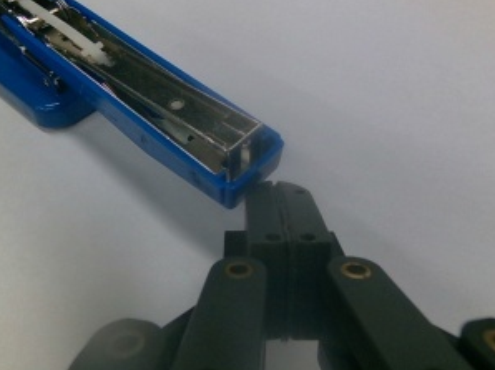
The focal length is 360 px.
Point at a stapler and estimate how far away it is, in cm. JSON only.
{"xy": [67, 68], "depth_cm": 12.0}
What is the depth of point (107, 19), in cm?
18.4
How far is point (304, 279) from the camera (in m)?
0.077
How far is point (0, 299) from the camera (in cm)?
10.8
